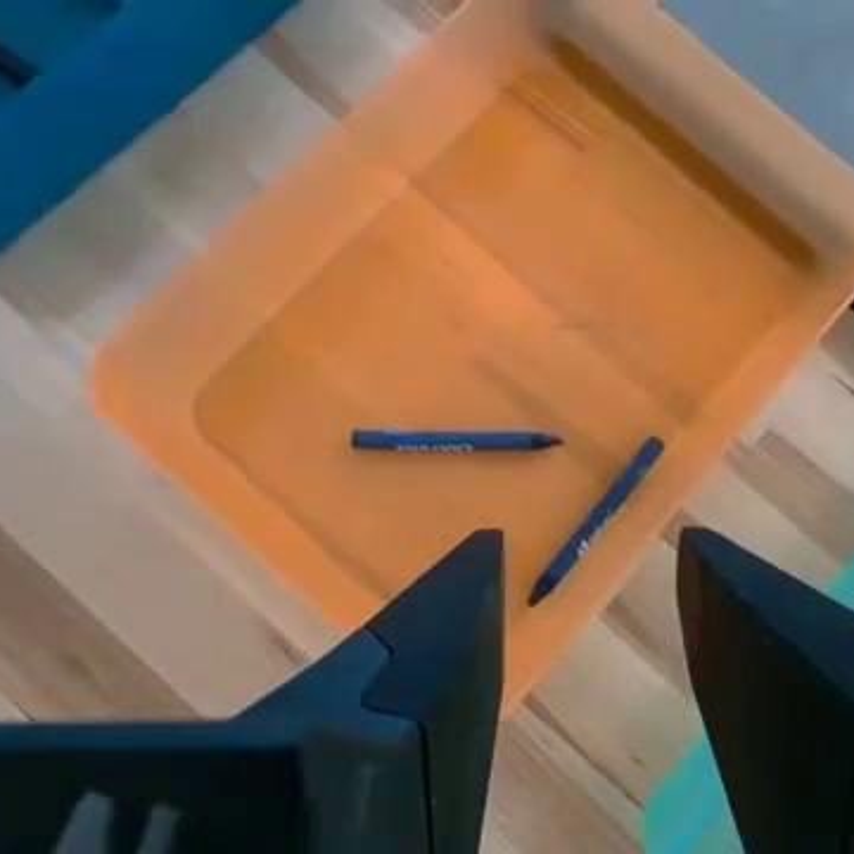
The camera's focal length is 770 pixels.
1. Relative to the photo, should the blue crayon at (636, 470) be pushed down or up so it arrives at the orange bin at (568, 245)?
up
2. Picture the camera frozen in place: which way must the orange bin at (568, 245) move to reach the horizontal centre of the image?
left
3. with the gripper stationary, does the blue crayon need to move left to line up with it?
Yes
